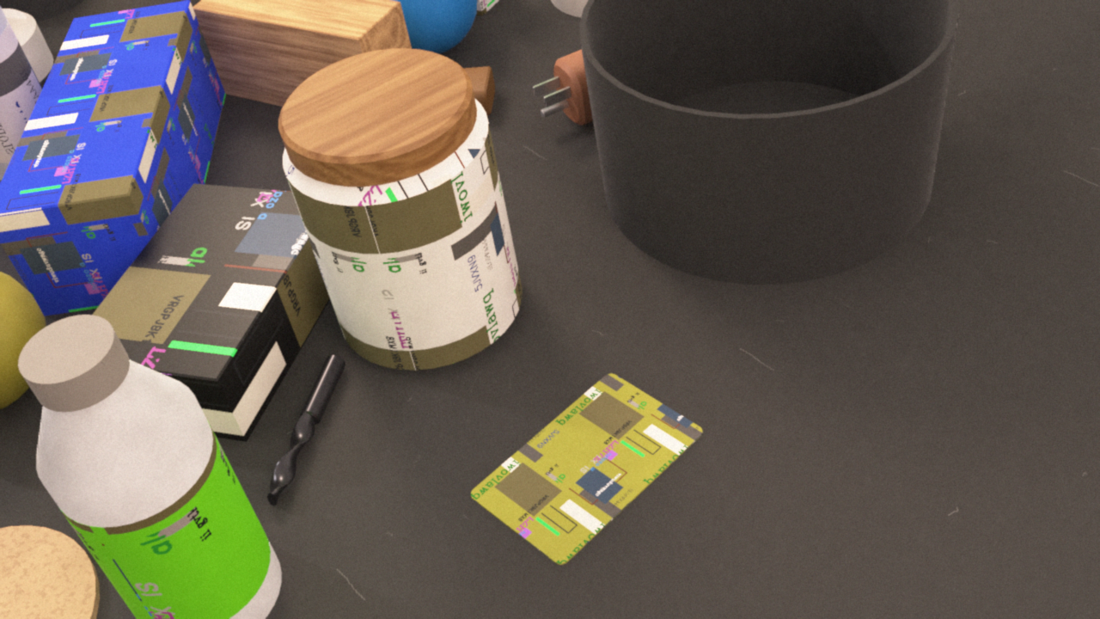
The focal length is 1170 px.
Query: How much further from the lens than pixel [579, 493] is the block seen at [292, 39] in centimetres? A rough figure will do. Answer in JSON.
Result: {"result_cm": 19}
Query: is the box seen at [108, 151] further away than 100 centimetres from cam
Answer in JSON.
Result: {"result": false}
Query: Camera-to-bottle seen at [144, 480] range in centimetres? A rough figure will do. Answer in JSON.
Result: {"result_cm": 38}
